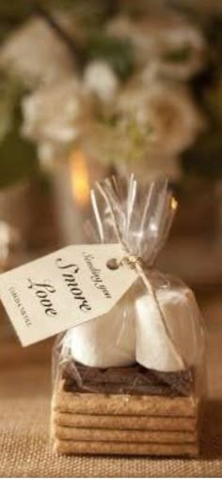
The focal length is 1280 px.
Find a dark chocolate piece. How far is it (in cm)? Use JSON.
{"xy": [126, 380], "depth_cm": 56.6}
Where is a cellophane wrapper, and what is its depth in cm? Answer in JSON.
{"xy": [137, 313], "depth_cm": 56.7}
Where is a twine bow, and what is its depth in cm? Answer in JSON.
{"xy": [141, 274], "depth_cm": 57.4}
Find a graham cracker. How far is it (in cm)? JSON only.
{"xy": [125, 447], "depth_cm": 57.2}
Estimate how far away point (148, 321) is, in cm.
56.2
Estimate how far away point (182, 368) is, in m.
0.56
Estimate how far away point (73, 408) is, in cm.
56.7
